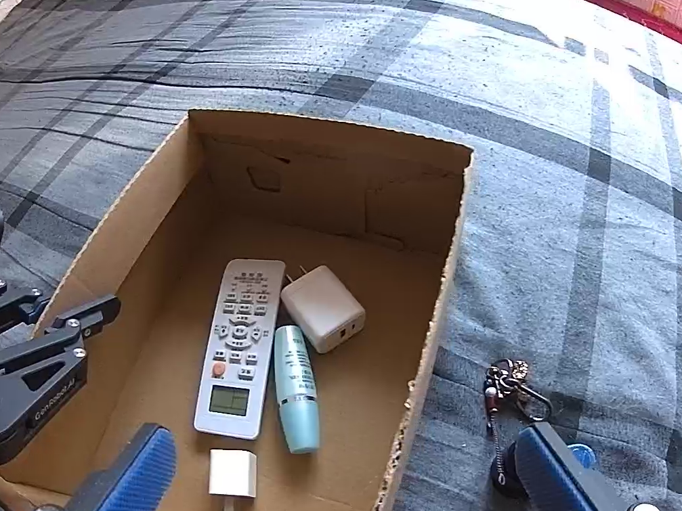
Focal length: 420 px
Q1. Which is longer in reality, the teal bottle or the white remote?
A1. the white remote

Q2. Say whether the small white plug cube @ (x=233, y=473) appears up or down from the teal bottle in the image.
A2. down

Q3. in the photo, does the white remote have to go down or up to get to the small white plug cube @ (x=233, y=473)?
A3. down

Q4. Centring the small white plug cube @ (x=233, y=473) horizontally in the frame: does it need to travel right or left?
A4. right

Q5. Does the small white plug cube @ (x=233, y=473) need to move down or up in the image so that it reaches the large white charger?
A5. up

